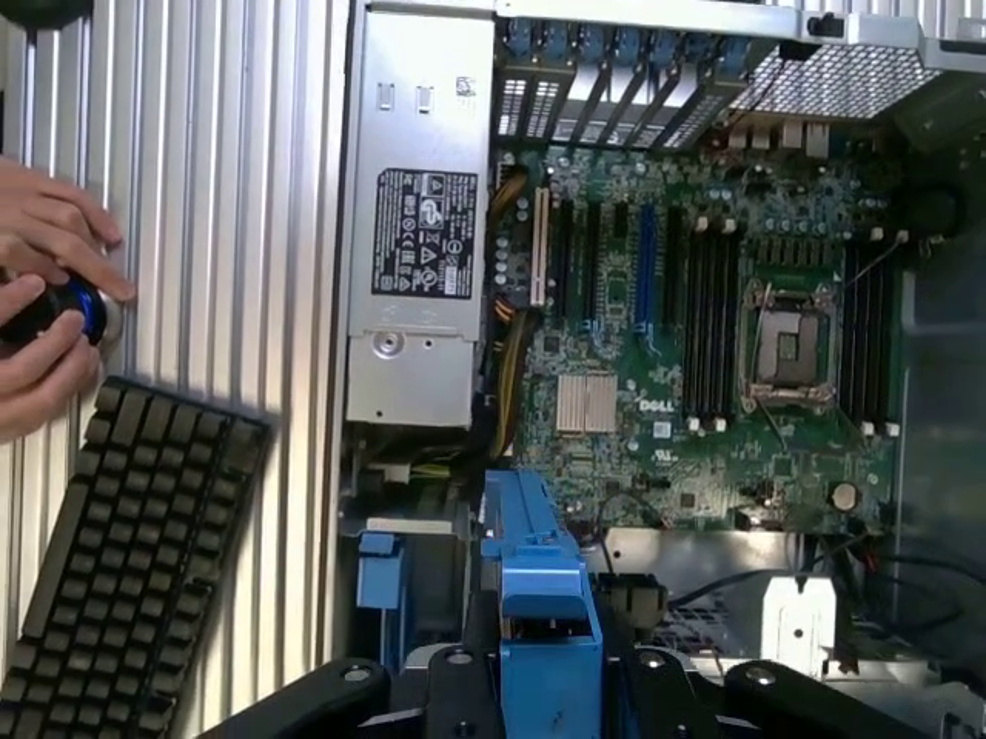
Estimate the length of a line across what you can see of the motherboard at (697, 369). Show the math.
Real size ≈ 28.9 cm
Edges: (697, 154), (697, 528)
Size in pixels = 528 − 154 = 374 px
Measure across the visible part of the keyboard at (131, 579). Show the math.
Real size ≈ 12.3 cm
Edges: (49, 551), (213, 608)
Size in pixels = √((213 − 49)² + (608 − 551)²) = 174 px
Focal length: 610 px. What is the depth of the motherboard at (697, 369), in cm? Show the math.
Depth = focal length × real size / size in pixels = 610 × 28.9 / 374 = 47.1 cm
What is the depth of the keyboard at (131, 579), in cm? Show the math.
Depth = focal length × real size / size in pixels = 610 × 12.3 / 174 = 43.1 cm
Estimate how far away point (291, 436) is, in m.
0.472
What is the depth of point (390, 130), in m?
0.306
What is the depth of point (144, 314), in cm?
46.7
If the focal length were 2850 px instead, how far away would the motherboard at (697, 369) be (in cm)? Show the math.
Depth = focal length × real size / size in pixels = 2850 × 28.9 / 374 = 220.2 cm
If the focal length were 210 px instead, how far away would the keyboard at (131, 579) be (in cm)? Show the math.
Depth = focal length × real size / size in pixels = 210 × 12.3 / 174 = 14.8 cm
